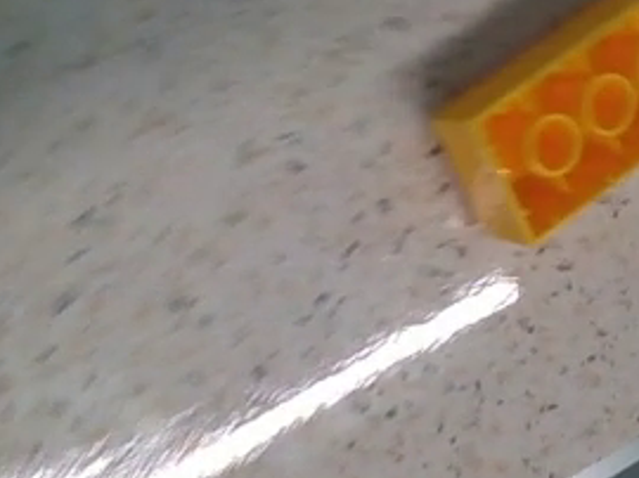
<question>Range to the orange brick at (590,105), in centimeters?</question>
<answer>19.9cm</answer>
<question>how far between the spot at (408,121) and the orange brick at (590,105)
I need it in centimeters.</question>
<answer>3.9cm</answer>
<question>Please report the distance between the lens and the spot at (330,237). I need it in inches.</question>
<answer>8.1in</answer>
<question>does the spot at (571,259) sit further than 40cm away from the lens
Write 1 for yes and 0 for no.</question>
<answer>0</answer>
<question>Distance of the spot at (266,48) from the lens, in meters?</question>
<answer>0.196m</answer>
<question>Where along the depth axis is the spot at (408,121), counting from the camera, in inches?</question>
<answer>8.2in</answer>
